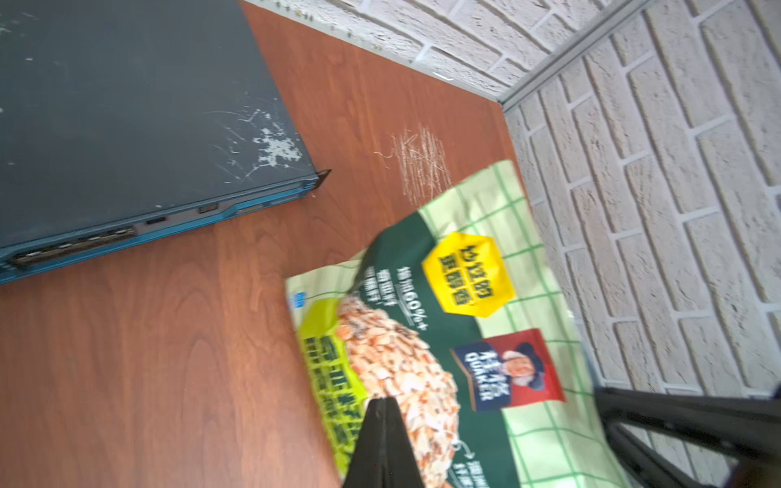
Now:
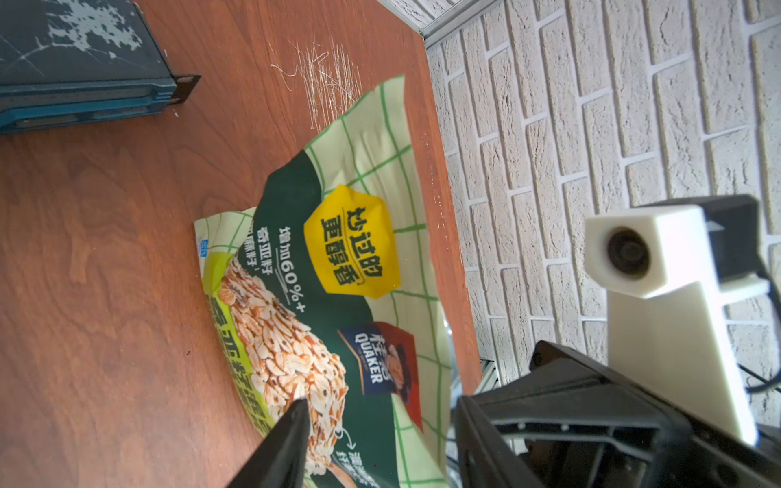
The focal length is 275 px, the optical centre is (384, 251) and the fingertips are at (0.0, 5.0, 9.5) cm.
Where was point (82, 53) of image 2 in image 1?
[273, 167]
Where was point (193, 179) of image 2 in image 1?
[321, 240]
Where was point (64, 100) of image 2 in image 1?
[259, 196]
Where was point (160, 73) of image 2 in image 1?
[309, 172]
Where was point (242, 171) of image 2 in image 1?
[353, 231]
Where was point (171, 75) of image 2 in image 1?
[315, 172]
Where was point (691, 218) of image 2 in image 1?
out of view
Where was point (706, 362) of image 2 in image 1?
out of view
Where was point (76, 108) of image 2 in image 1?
[263, 199]
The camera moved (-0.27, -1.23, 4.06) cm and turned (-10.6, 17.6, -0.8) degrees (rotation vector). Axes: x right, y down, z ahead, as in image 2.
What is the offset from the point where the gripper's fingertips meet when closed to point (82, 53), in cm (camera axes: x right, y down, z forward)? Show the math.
In image 1: (273, 167)
Lens distortion: small
Without the rotation = (273, 167) rotated by (10.6, -17.6, 0.8) degrees = (141, 78)
Parallax in x = 141 − 82 = 59 px
Pixels from centre = 141 − 384 = -243 px
Depth = (focal length × move right − pixels from centre × move ahead) / parallax = (275 × (-0.27) − (-243) × 4.06) / 59 = (-74.25 − (-986.58)) / 59 = 912.33 / 59 = 15.5 cm
Right of the camera ≈ -17.1 cm
Down from the camera ≈ -10.6 cm
Offset = (right, down, depth) − fingertips = (-17.1, -10.6, 15.5) − (0.0, 5.0, 9.5) = (-17.1, -15.6, 6.0) cm
Between the fingers? no
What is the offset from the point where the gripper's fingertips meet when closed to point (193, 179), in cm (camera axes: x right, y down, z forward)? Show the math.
In image 1: (321, 240)
Lens distortion: small
Without the rotation = (321, 240) rotated by (10.6, -17.6, 0.8) degrees = (219, 181)
Parallax in x = 219 − 193 = 26 px
Pixels from centre = 219 − 384 = -165 px
Depth = (focal length × move right − pixels from centre × move ahead) / parallax = (275 × (-0.27) − (-165) × 4.06) / 26 = (-74.25 − (-669.9)) / 26 = 595.65 / 26 = 22.9 cm
Right of the camera ≈ -16.0 cm
Down from the camera ≈ -5.6 cm
Offset = (right, down, depth) − fingertips = (-16.0, -5.6, 22.9) − (0.0, 5.0, 9.5) = (-16.0, -10.6, 13.4) cm
Between the fingers? no
